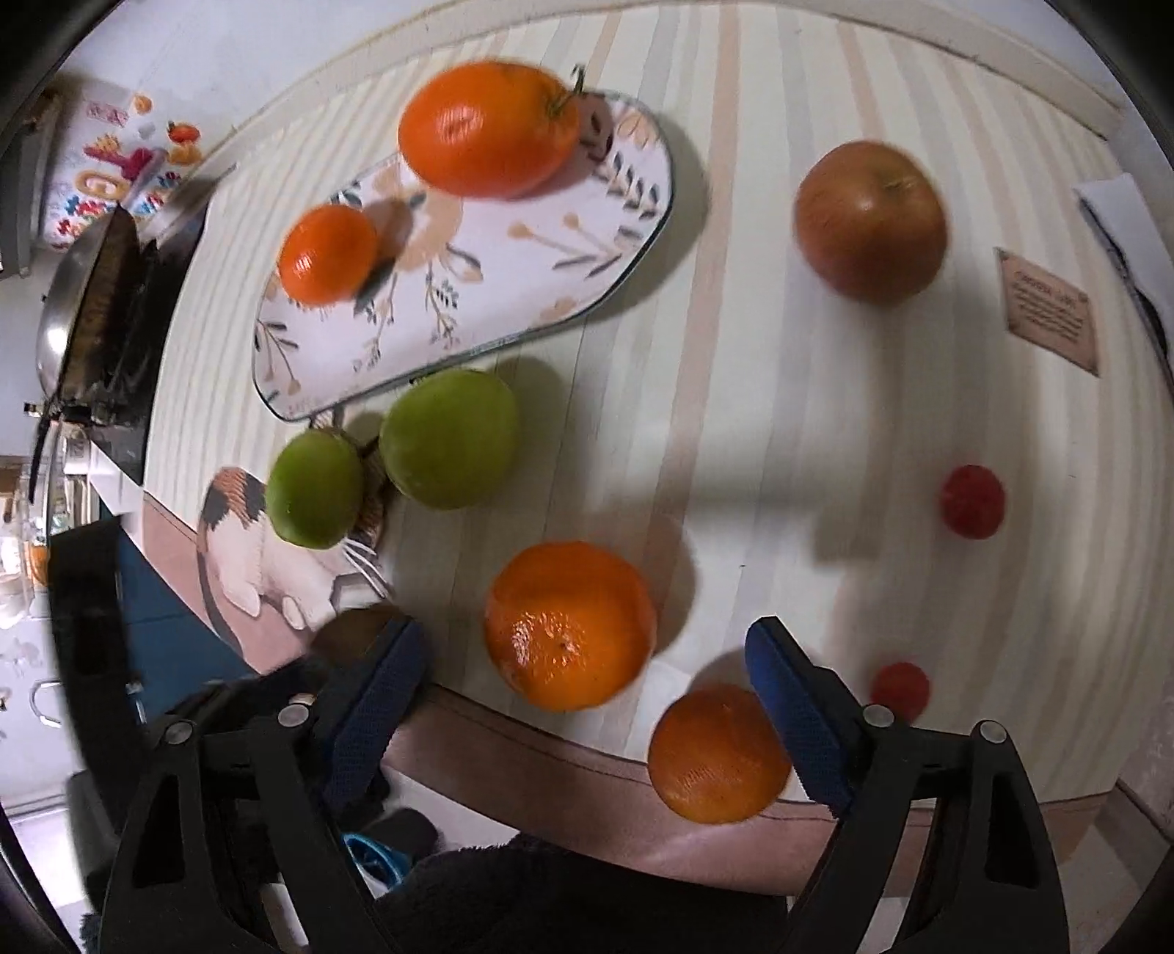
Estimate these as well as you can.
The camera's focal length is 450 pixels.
Scanning this photo from top to bottom, which of the small red fruit seen at x=972, y=492 or the reddish apple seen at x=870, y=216 do you reach last? Answer: the small red fruit
In image terms, which way, right or left, should the gripper shift to go from the reddish apple over to the big orange seen at x=569, y=610? Answer: left
Scanning the photo from left to right, which object comes up first: the small red fruit seen at x=972, y=492 or the big orange seen at x=569, y=610? Answer: the big orange
